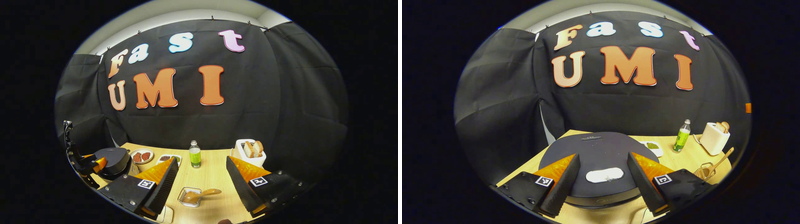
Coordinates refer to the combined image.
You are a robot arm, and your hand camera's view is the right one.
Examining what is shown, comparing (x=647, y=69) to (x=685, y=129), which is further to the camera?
(x=647, y=69)

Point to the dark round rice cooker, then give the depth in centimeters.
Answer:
(601, 149), 19.3 centimeters

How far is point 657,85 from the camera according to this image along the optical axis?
54.0cm

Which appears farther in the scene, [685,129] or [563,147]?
[685,129]

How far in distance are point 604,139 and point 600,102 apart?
466 millimetres

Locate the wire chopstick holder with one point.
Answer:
(701, 173)

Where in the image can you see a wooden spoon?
[722, 159]

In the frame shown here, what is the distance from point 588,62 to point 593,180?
2.297 feet

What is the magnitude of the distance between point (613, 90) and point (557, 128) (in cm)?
75.0

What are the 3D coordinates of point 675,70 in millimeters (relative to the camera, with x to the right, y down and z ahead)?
(486, -322, 471)

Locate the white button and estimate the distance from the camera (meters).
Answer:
(604,175), 0.117 meters

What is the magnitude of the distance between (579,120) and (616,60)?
0.596m

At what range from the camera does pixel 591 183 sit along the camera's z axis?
0.331 feet

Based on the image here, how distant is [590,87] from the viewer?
2.168 feet

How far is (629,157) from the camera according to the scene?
5.47 inches

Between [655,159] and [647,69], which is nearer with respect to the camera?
[655,159]

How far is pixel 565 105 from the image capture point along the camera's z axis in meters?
0.801

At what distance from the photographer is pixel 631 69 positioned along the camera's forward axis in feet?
1.776

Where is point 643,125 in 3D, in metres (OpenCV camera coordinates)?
(0.293, 0.097, 0.653)

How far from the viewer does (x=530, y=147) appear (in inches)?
29.26

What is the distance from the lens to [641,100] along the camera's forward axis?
601 mm
